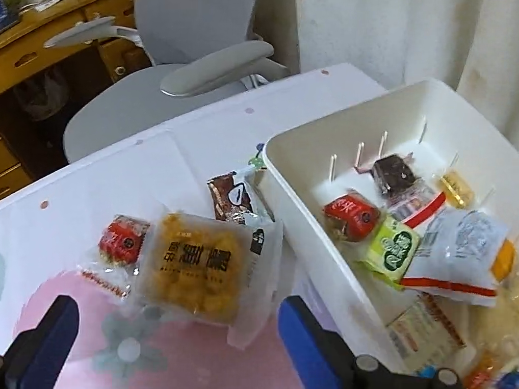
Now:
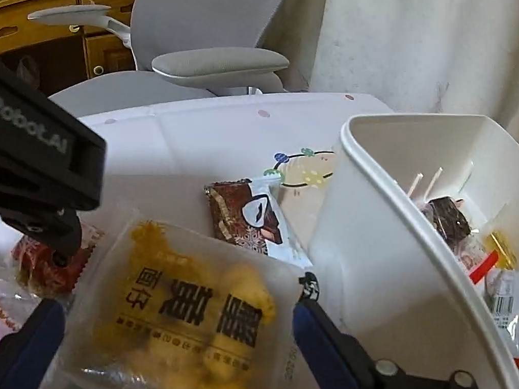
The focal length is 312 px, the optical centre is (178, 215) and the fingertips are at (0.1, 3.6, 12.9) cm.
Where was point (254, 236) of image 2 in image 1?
[236, 211]
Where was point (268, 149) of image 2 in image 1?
[253, 141]
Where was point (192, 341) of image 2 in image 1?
[197, 273]
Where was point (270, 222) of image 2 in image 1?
[245, 200]
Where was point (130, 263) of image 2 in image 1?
[164, 240]
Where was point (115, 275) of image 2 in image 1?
[157, 247]
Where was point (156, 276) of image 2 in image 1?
[177, 244]
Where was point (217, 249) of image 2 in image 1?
[207, 224]
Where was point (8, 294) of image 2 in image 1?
[101, 270]
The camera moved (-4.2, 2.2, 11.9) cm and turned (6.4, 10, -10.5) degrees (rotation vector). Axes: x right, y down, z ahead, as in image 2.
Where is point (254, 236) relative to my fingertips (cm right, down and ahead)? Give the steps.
In image 1: (236, 211)
Lens distortion: small
With the camera's turn undone = (236, 211) rotated by (-6.4, -10, 10.5) degrees = (178, 251)
Parallax in x = 178 - 254 = -76 px
Pixels from centre = 178 - 178 = 0 px
Depth = (focal length * move right - pixels from centre * move ahead) / parallax = (312 * (-4.2) - 0 * 11.9) / (-76) = (-1310.4 - 0) / (-76) = -1310.4 / (-76) = 17.2 cm
Right of the camera = (x - centre x) * depth / focal length = (254 - 178) * 17.2 / 312 = 4.2 cm
Down from the camera = (y - centre y) * depth / focal length = (236 - 215) * 17.2 / 312 = 1.2 cm
Offset = (right, down, depth) - fingertips = (4.2, 1.2, 17.2) - (0.1, 3.6, 12.9) = (4.1, -2.4, 4.3) cm
Between the fingers? no
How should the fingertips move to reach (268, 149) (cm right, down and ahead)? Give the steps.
In image 1: (253, 141)
Lens distortion: small
With the camera's turn undone = (253, 141) rotated by (-6.4, -10, 10.5) degrees = (205, 188)
Parallax in x = 205 - 268 = -63 px
Pixels from centre = 205 - 178 = 27 px
Depth = (focal length * move right - pixels from centre * move ahead) / parallax = (312 * (-4.2) - 27 * 11.9) / (-63) = (-1310.4 - 321.3) / (-63) = -1631.7 / (-63) = 25.9 cm
Right of the camera: about 7.9 cm
Down from the camera: about -5.7 cm
Offset = (right, down, depth) - fingertips = (7.9, -5.7, 25.9) - (0.1, 3.6, 12.9) = (7.8, -9.3, 13.0) cm
Between the fingers? no
